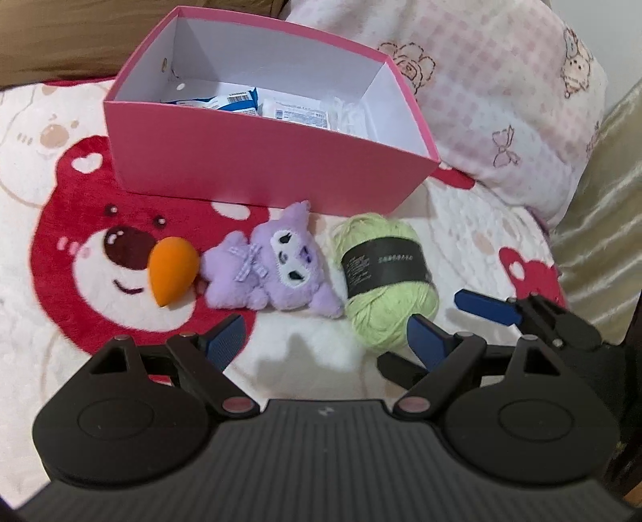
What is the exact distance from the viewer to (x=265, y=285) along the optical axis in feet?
0.740

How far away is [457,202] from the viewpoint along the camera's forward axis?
0.404 meters

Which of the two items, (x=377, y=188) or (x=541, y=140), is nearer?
(x=377, y=188)

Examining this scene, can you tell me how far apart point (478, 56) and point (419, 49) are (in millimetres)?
95

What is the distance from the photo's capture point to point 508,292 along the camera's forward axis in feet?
1.171

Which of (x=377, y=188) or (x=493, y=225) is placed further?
(x=493, y=225)

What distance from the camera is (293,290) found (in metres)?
0.230

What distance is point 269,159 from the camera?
0.743ft

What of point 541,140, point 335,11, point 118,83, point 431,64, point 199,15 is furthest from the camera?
point 541,140

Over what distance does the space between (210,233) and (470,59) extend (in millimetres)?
428

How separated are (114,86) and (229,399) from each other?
0.722ft

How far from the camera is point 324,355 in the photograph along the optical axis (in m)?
0.236

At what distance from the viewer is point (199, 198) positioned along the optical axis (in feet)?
0.851

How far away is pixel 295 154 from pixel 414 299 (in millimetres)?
142

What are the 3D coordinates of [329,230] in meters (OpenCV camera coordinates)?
(0.006, -0.017, 0.303)

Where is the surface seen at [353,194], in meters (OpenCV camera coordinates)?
(0.028, -0.051, 0.282)

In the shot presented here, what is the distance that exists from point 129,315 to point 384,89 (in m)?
0.375

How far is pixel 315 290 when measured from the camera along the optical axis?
0.240m

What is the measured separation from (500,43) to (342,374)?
1.614ft

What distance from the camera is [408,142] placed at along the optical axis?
0.296m

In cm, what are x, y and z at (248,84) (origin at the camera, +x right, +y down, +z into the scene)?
(-10.2, -22.2, 35.8)

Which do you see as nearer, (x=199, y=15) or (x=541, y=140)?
(x=199, y=15)

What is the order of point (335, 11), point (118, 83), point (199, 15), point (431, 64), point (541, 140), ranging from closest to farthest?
1. point (118, 83)
2. point (199, 15)
3. point (335, 11)
4. point (431, 64)
5. point (541, 140)
